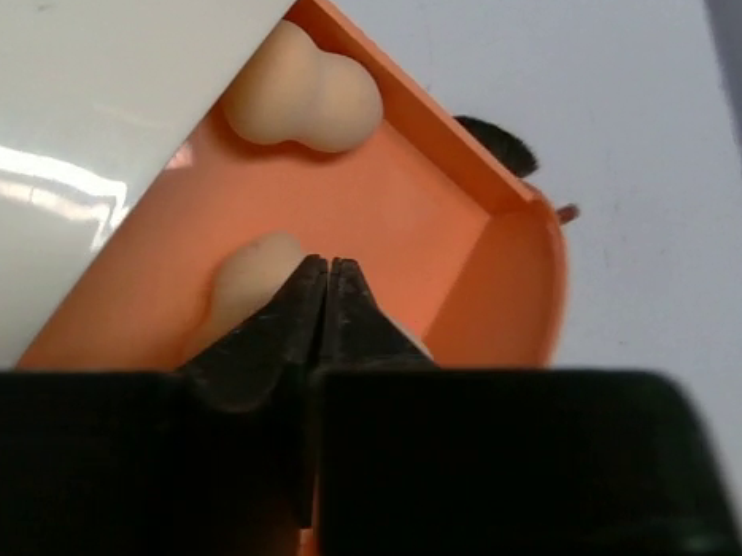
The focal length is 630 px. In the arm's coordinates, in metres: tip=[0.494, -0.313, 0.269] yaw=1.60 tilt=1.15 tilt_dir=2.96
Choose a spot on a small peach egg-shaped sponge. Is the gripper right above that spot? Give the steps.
Small peach egg-shaped sponge: pixel (270, 100)
Where the gripper would land: (170, 311)
Offset right in the picture: about -0.006 m (as if seen from straight overhead; perspective puts the point's pixel right of the landing spot)
Offset up in the picture: about 0.053 m
Picture right, in the arm's axes = (cos(yaw), sin(yaw)) = (cos(1.60), sin(1.60)) = (-0.029, 1.000)
Picture up, in the arm's axes = (-sin(yaw), cos(yaw)) = (-1.000, -0.029)
Move = offset right * picture right + offset up * picture up = -0.006 * (-0.029, 1.000) + 0.053 * (-1.000, -0.029) = (-0.053, -0.008) m
Goal = tip + move = (0.494, -0.313) + (-0.053, -0.008) = (0.441, -0.321) m
Length of the move = sqrt((-0.053)^2 + (-0.008)^2) = 0.054 m
Lined up (within 0.02 m)? 0.054 >= 0.02, so no
